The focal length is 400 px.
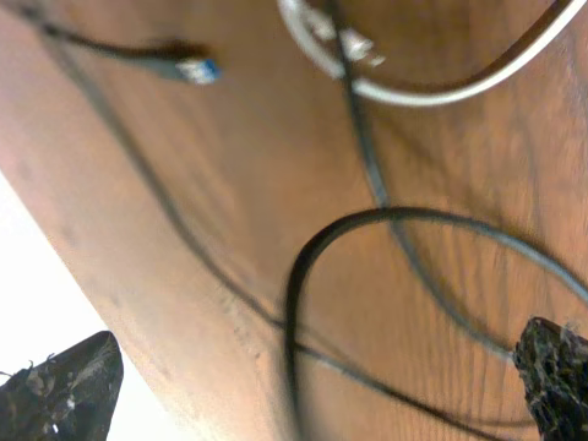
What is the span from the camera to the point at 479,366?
200 millimetres

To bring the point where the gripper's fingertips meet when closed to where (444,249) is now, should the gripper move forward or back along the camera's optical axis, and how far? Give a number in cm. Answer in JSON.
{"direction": "forward", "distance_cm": 7.5}

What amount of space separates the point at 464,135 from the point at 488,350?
11.4 cm

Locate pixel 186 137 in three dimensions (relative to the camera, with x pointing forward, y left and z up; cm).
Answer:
(22.1, 5.9, 4.6)

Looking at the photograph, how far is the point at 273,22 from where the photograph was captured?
153 mm

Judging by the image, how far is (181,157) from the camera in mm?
235

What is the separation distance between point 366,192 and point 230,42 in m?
0.09

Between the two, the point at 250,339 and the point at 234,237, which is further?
the point at 250,339

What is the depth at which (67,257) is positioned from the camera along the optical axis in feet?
1.53

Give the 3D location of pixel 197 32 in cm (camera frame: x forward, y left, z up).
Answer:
(17.6, 4.2, 8.3)

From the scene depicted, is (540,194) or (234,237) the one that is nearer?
(540,194)

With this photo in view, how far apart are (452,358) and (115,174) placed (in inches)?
9.90

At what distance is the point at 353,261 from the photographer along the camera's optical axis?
20.6cm

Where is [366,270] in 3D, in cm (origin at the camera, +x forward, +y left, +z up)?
(20.4, -3.8, -2.6)

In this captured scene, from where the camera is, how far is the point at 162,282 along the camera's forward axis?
35.8 centimetres

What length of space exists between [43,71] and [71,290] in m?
0.36

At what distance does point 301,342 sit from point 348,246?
0.11 meters

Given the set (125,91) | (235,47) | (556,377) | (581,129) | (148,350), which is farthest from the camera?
(148,350)

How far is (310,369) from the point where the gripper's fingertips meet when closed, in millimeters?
220

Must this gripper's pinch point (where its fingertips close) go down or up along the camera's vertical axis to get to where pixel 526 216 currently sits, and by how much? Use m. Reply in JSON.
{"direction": "up", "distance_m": 0.036}

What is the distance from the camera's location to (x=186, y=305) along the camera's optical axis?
35.9 centimetres

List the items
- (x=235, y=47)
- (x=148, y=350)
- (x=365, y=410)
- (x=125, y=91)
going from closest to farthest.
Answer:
(x=235, y=47), (x=125, y=91), (x=365, y=410), (x=148, y=350)

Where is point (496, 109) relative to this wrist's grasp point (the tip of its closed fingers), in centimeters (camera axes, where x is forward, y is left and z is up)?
(3.2, -6.3, 7.1)

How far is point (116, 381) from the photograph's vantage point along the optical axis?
97 mm

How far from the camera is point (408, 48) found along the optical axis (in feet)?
0.43

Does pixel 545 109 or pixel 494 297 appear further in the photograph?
pixel 494 297

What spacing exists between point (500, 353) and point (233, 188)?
16.1 centimetres
